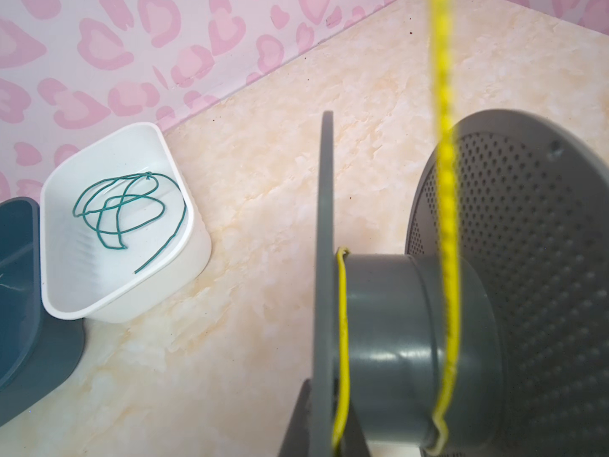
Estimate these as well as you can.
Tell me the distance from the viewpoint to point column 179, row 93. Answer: 51.4 cm.
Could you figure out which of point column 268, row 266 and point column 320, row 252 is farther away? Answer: Point column 268, row 266.
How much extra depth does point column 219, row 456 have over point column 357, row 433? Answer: 17.8 cm.
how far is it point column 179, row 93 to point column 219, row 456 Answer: 50.5 cm.
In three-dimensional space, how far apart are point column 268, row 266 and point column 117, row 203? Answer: 26.4 cm.
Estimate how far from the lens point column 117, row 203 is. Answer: 43.1 cm.
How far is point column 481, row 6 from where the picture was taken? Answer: 48.8 cm.
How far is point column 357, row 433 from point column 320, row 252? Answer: 4.2 cm.
